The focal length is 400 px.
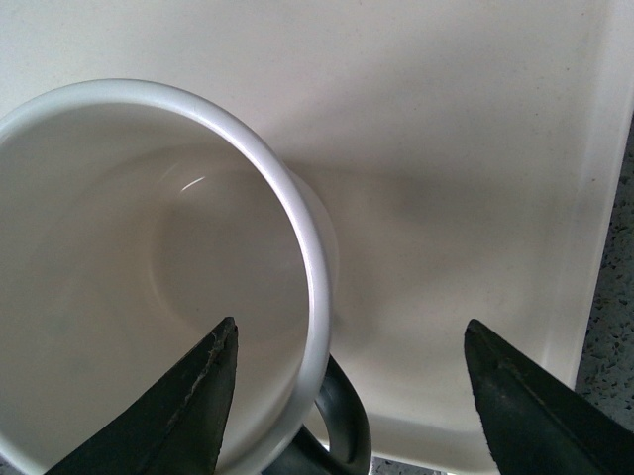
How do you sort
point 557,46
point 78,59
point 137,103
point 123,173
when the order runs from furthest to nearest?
point 78,59
point 557,46
point 123,173
point 137,103

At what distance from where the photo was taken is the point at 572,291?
148 mm

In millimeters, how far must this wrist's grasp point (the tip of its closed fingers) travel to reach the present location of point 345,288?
63

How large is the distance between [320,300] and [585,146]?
0.13 m

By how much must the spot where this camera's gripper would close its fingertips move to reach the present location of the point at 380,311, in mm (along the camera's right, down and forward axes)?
(18, 6, 62)

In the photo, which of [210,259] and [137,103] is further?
[210,259]

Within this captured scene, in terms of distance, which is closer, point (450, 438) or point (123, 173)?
point (123, 173)

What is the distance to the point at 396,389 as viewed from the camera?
6.41 inches

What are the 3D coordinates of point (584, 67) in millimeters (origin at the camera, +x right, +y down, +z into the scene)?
(102, -66, 148)

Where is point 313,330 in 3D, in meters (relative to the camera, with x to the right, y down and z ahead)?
(-0.001, 0.017, 0.078)

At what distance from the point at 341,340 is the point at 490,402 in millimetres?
83

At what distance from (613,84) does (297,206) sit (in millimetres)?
140

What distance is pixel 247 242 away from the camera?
168 millimetres

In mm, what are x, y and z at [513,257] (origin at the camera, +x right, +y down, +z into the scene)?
(78, 6, 155)

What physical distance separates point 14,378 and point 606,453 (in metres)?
0.13

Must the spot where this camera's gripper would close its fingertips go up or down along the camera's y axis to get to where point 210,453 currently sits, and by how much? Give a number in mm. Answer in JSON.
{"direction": "down", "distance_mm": 22}

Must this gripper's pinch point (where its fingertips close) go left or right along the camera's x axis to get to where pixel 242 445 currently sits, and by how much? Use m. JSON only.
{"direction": "left", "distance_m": 0.024}

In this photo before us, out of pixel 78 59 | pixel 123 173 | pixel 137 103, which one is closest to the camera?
pixel 137 103

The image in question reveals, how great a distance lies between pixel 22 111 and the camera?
83 millimetres

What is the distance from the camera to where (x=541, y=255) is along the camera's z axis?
154mm

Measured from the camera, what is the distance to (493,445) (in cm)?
8.6

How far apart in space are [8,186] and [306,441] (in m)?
0.09

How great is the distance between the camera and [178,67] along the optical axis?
169mm

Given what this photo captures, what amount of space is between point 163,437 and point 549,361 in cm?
14.8

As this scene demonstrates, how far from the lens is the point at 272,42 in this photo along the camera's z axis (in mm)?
164

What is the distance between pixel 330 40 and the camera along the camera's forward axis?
0.16 metres
